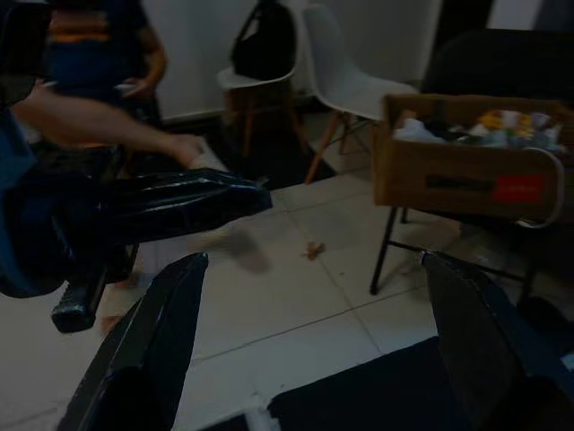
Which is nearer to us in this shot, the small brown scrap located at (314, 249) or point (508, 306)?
Point (508, 306)
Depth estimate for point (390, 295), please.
Roughly 1.076 meters
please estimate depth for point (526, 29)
Roughly 0.923 meters
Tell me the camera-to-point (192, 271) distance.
Roughly 0.102 meters
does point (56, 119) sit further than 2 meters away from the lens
No
